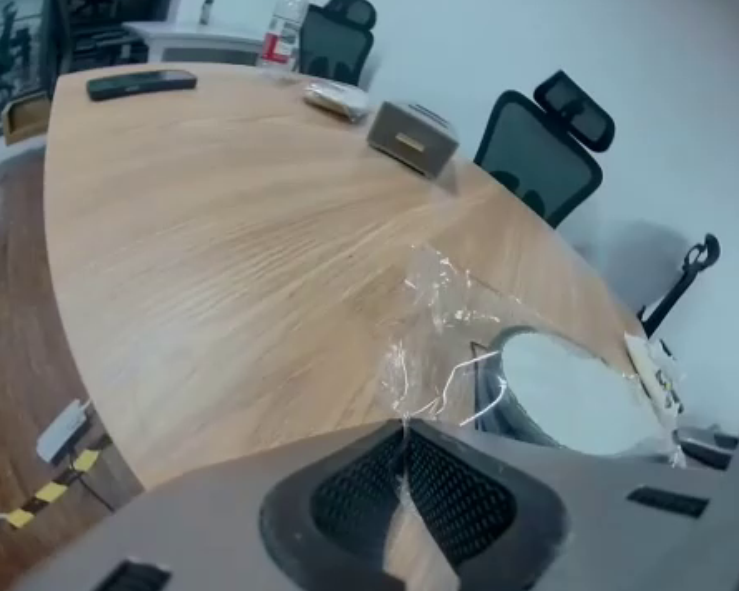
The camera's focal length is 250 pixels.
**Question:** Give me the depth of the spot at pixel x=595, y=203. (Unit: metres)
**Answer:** 0.985 metres

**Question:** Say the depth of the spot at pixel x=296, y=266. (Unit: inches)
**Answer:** 5.9 inches

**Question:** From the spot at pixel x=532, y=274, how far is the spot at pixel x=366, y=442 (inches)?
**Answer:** 12.5 inches

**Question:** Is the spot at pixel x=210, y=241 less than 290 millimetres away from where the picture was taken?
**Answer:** yes

